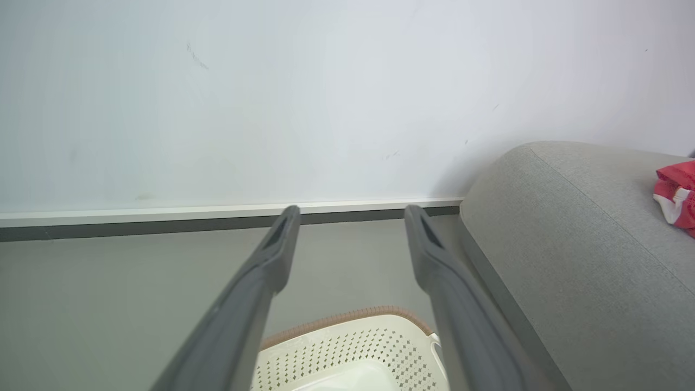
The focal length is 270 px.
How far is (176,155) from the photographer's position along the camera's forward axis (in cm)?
43.3

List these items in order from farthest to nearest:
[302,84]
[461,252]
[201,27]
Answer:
[461,252] > [302,84] > [201,27]

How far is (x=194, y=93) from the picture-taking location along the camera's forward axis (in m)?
0.378

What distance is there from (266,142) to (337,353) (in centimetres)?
37.1

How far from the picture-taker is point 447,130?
1.838ft

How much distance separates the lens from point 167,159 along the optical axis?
0.432 metres

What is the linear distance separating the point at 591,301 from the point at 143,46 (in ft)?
2.316

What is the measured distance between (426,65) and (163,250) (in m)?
0.596

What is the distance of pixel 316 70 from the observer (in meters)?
0.406

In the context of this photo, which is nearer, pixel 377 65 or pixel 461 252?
pixel 377 65

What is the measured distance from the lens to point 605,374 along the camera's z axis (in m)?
0.346

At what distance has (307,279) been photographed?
1.765 feet

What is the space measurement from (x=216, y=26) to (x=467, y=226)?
58.0 cm

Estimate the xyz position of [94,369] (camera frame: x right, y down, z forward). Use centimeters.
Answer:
(-36.4, 22.9, 35.4)

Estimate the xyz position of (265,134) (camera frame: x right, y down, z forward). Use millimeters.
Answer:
(-143, -128, 454)

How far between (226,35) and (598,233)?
1.954 ft

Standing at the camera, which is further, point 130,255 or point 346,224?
point 346,224

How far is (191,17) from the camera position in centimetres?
31.9

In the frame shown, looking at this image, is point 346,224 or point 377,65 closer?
point 377,65

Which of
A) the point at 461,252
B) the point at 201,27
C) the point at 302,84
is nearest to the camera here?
the point at 201,27

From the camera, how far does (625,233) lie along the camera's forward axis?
0.357 m

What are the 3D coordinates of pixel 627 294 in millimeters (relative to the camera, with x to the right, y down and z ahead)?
(373, 115, 334)

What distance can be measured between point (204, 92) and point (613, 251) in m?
0.632
